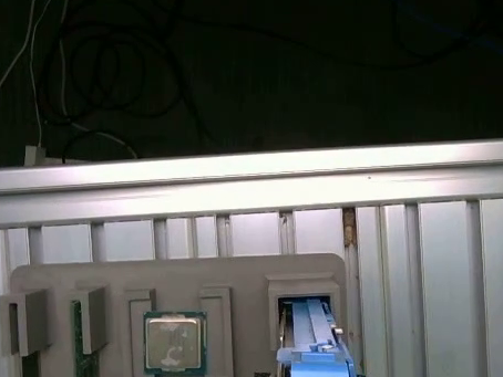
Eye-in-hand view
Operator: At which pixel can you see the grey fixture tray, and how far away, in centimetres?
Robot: (236, 274), 26.8 centimeters
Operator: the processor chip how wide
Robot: 3.6 centimeters
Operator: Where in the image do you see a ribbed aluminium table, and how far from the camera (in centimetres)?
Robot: (490, 285), 28.0 centimeters
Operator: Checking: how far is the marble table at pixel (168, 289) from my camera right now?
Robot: Marble table not found
